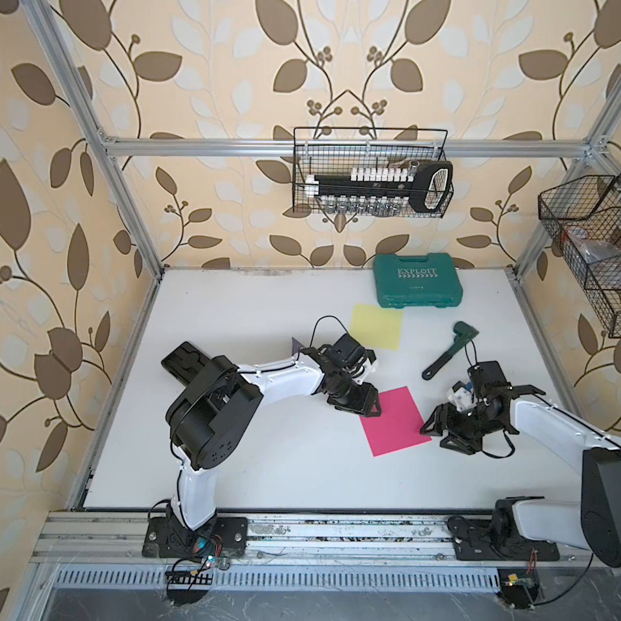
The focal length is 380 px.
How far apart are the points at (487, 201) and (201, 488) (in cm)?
100.8
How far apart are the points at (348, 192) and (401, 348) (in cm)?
44.9
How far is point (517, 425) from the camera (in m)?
0.622
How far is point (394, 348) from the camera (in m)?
1.046
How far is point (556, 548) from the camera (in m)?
0.731
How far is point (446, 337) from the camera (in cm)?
106.8
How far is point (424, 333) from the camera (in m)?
1.071
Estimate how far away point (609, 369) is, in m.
0.890
